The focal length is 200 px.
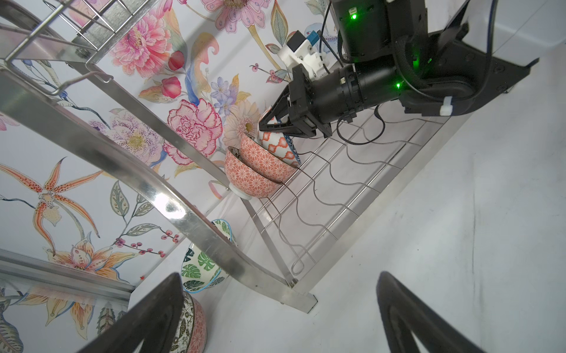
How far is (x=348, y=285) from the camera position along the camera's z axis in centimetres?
24.6

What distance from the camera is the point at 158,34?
0.392m

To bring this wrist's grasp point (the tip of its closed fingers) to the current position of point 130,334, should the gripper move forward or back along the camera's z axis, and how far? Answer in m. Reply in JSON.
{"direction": "back", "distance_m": 0.032}

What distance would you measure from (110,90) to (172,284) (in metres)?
0.317

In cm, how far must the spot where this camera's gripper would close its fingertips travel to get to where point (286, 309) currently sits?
21.6

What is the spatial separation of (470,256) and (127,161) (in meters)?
0.324

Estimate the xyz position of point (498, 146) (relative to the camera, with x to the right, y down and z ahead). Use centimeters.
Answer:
(26.0, -2.9, 23.6)

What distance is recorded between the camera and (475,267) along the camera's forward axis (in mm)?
192

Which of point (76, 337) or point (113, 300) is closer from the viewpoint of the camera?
point (76, 337)

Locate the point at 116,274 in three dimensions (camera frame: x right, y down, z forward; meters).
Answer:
(-0.451, 0.265, 0.545)

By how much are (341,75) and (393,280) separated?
0.215 meters

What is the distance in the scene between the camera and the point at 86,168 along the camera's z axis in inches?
16.80

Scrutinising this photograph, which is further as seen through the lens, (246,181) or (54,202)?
(54,202)

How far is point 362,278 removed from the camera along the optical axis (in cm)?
24.1

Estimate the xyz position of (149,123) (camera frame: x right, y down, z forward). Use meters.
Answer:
(-0.210, -0.073, 0.319)

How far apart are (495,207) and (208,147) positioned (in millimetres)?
522

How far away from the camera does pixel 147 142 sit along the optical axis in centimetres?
45.6

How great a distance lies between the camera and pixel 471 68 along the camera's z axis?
157 millimetres

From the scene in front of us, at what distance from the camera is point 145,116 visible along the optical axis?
31.3 centimetres

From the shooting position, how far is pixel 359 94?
22.8 centimetres

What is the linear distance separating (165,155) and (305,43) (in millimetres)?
394

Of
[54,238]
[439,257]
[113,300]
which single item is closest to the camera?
[439,257]

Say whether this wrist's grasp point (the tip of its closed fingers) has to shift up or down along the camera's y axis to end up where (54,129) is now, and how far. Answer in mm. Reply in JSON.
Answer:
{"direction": "up", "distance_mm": 77}

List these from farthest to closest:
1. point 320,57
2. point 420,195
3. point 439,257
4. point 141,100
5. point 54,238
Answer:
point 54,238
point 141,100
point 320,57
point 420,195
point 439,257

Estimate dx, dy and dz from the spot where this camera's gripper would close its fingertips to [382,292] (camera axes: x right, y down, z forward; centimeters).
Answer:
(4.7, 0.2, -0.4)

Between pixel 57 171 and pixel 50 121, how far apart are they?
16.55 inches

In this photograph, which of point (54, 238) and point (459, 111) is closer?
point (459, 111)
